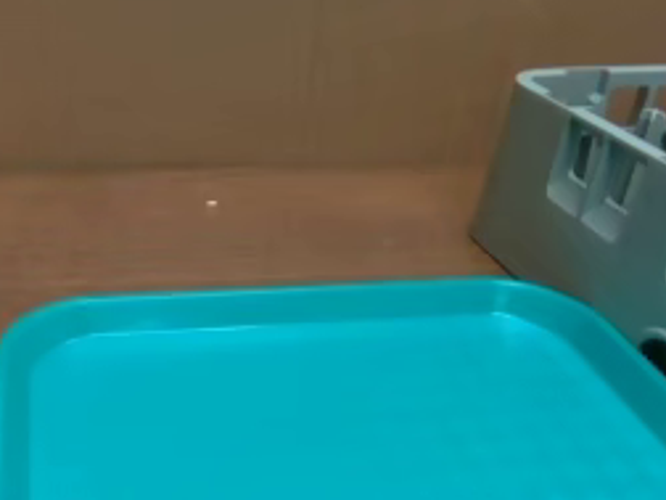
Tell me whether the point at x=403, y=120 is closer to the camera than the point at x=516, y=242. (Y/N) N
Does the point at x=500, y=263 fall at a range of less than 25 cm from the camera? (Y/N) N
Check: the point at x=149, y=350 nearer than 70 cm to camera? (Y/N) Y
